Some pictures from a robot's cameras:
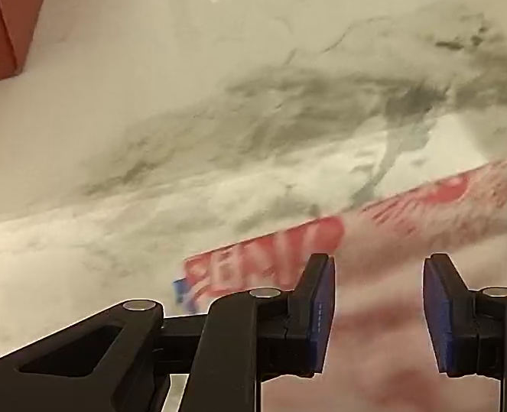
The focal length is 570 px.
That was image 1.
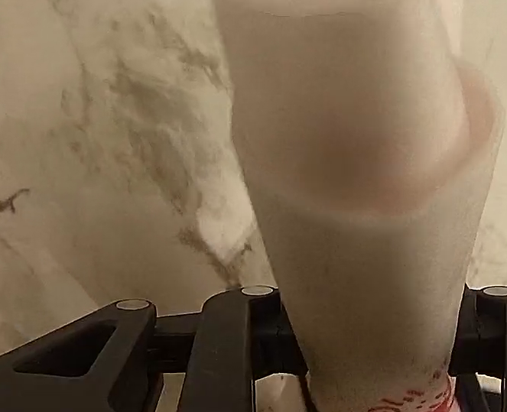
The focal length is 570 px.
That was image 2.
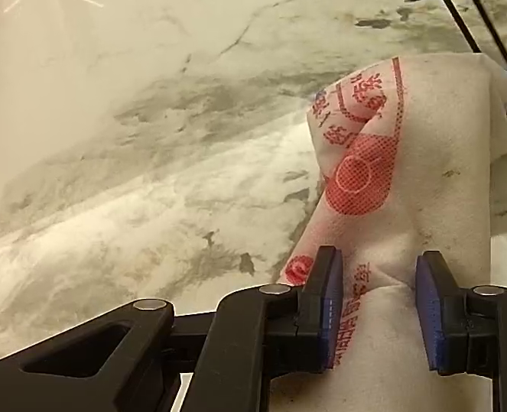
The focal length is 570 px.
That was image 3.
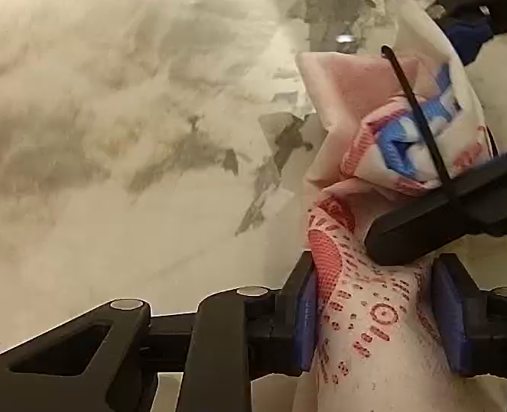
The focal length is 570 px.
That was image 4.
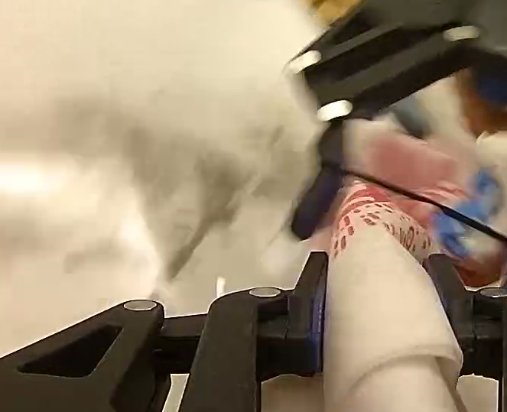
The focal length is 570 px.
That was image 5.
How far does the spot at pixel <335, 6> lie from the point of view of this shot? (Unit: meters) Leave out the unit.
1.601
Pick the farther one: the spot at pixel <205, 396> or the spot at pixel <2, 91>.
spot at pixel <2, 91>
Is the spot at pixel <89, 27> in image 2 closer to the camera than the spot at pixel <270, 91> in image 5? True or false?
True.
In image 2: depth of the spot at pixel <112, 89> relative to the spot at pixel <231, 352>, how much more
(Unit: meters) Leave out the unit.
0.086
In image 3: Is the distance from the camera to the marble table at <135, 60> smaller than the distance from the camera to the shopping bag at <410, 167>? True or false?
False.
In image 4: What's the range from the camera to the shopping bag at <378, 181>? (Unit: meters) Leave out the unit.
0.144
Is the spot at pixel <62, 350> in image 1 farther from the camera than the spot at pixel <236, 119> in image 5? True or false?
False.
